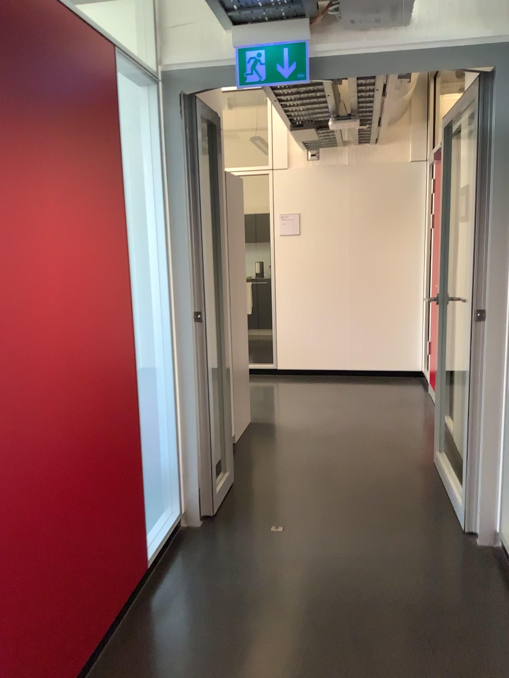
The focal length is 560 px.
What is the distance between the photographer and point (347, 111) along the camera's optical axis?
12.5ft

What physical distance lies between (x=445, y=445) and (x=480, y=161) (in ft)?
4.67

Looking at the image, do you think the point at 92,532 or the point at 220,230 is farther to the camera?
the point at 220,230

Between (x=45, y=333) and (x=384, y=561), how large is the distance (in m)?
1.78

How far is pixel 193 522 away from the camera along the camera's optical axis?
2865 millimetres

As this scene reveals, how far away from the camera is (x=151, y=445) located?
249 centimetres

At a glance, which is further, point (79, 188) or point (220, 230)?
point (220, 230)

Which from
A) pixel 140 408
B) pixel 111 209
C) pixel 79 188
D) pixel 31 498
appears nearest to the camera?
pixel 31 498

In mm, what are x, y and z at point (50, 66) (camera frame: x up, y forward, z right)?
(785, 1636, -594)

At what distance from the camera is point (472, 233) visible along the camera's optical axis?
2488 millimetres

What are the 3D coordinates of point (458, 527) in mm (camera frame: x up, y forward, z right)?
(-930, 2762, 993)

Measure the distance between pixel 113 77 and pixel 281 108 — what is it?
196 cm

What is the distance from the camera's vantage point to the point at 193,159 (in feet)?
8.91

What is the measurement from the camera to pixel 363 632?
6.75ft

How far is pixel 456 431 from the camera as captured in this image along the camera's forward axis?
2727 millimetres

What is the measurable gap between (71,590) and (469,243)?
2082mm

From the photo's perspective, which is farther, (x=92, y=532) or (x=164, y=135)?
(x=164, y=135)

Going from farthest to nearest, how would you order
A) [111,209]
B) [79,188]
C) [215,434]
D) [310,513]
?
1. [215,434]
2. [310,513]
3. [111,209]
4. [79,188]

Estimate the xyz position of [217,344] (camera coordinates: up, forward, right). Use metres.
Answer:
(-0.04, 3.17, -0.21)

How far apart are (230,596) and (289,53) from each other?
2261 millimetres

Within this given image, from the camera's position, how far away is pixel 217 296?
3.14m

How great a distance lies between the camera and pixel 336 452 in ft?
12.4

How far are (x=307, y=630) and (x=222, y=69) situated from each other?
2314 mm
